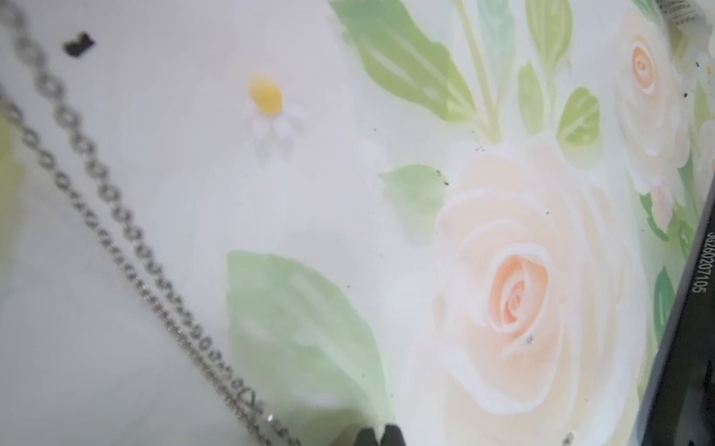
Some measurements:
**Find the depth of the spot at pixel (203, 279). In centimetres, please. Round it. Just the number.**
9

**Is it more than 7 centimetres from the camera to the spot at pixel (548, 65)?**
Yes.

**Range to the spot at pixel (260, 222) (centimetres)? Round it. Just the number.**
9

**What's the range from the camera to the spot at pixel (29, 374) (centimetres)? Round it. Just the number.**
7

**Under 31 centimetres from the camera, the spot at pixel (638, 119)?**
Yes.

